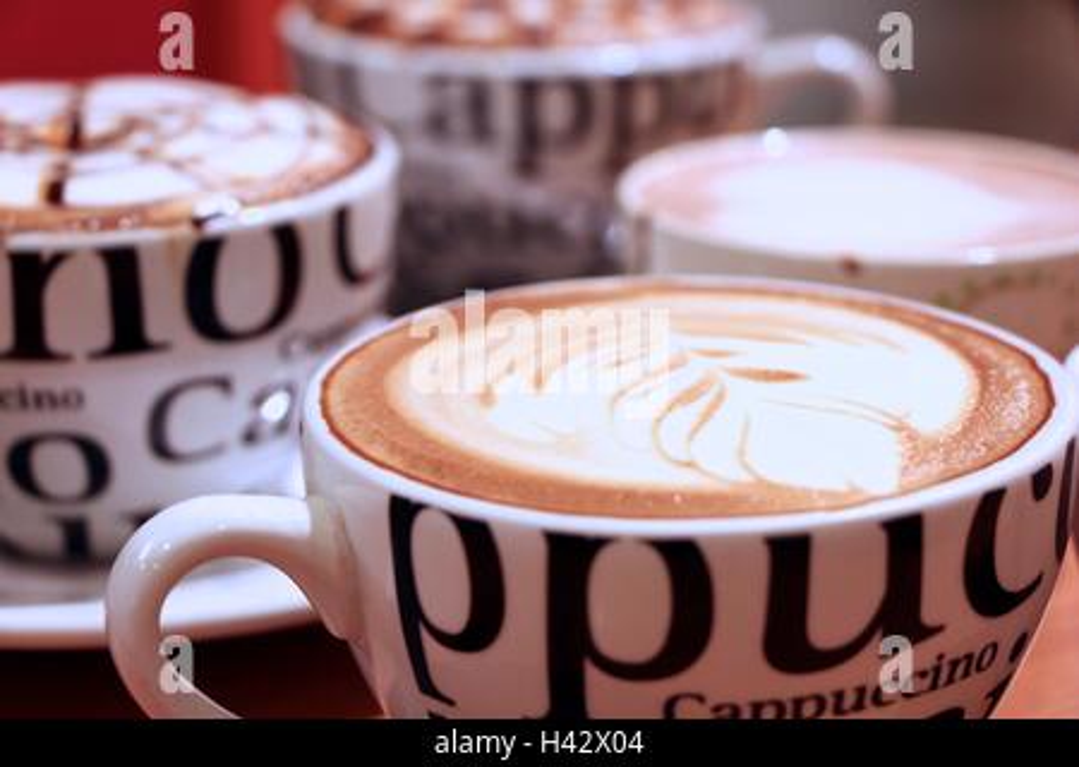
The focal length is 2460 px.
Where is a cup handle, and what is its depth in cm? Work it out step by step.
Location: (205, 542)
Endpoints: (109, 643), (339, 516)
Apparent size = sqrt((339 - 109)**2 + (643 - 516)**2) = 263 px
Actual size ~ 3.3 cm
Depth = focal length * actual size / apparent size = 2460 * 3.3 / 263 = 30.9 cm
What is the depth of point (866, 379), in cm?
32.9
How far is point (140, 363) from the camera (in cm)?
39.5
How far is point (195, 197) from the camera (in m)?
0.392
